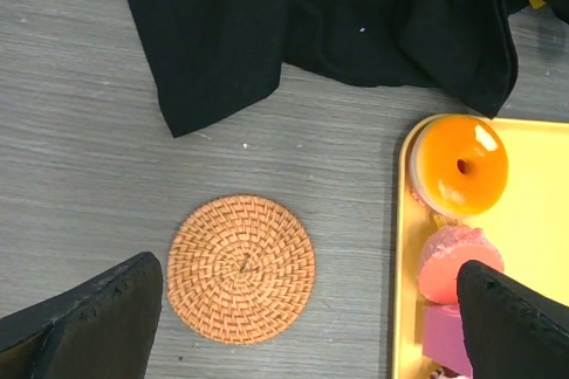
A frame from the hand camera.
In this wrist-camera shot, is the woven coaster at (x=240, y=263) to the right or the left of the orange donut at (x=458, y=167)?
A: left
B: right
A
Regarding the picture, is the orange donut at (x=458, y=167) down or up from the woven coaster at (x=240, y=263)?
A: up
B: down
A
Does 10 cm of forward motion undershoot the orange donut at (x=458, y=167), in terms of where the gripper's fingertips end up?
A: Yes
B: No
A
